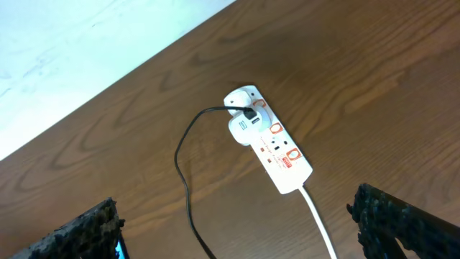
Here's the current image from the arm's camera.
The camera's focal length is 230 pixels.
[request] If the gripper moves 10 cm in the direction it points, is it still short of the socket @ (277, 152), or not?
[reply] Yep
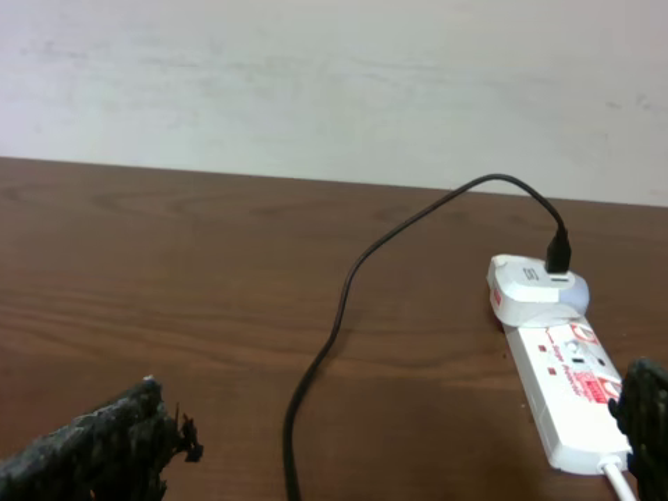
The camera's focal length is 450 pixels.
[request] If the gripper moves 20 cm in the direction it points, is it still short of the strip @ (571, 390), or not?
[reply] Nope
